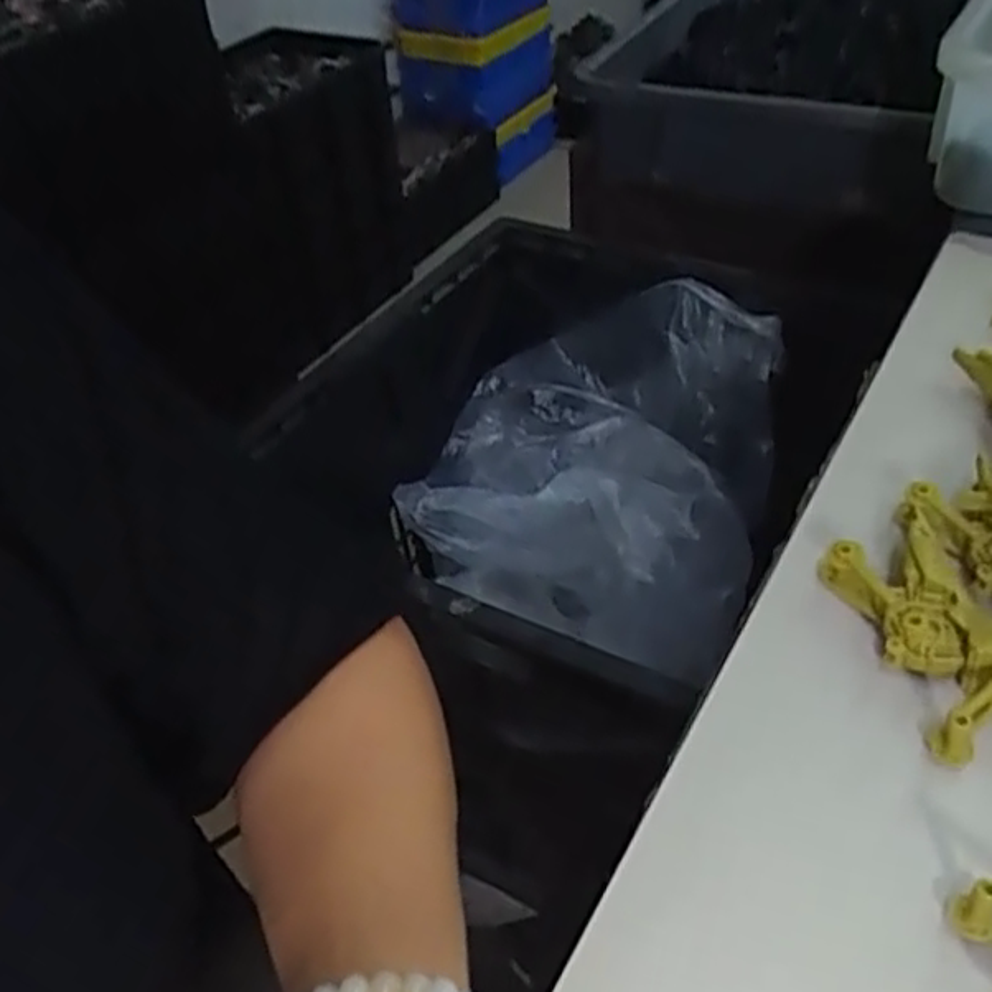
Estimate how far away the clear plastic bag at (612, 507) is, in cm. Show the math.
Endpoints: (693, 279), (553, 632)
Physical size ~ 31.9 cm
Apparent size = sqrt((693 - 553)**2 + (632 - 279)**2) = 380 px
Focal length ~ 960 px
Depth = focal length * physical size / apparent size = 960 * 31.9 / 380 = 80.6 cm
